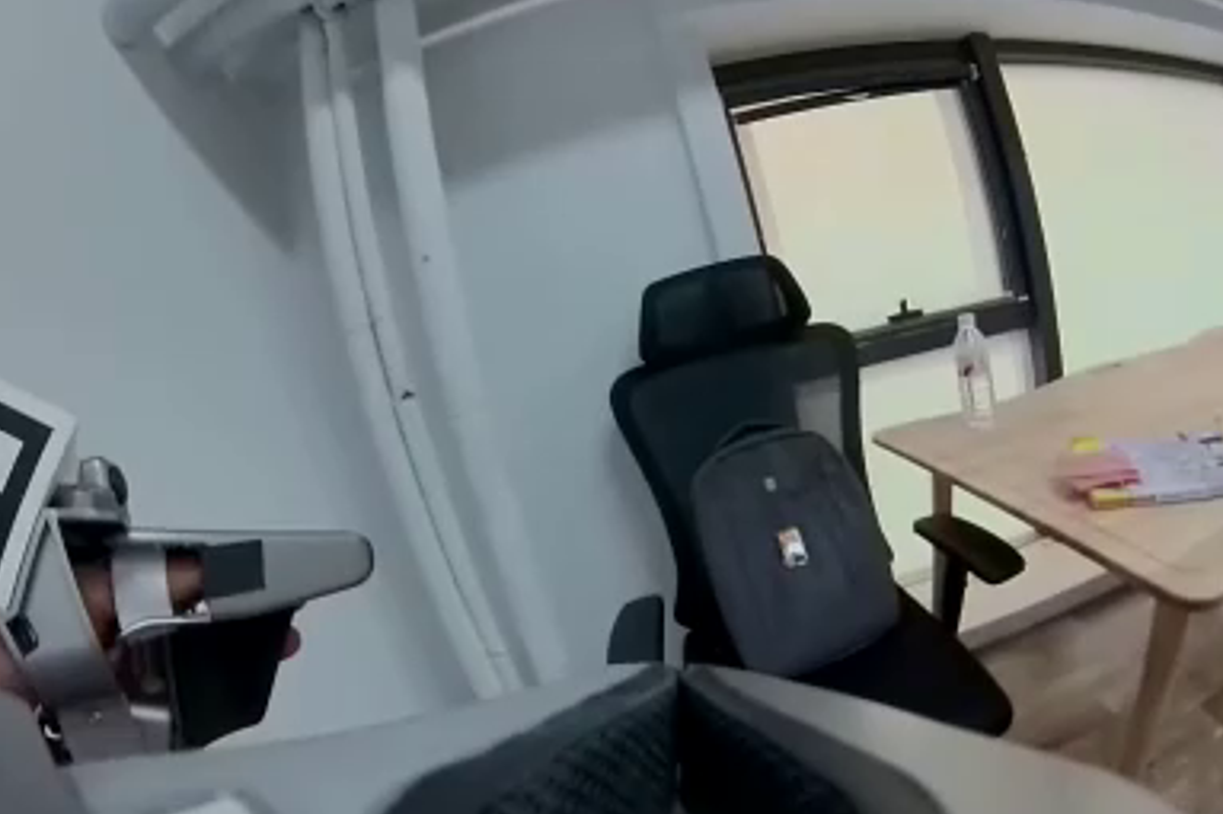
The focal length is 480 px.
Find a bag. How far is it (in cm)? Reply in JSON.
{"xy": [787, 525], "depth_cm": 87.7}
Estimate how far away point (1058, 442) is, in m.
0.72
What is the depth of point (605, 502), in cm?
116.0
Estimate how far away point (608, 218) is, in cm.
103.0
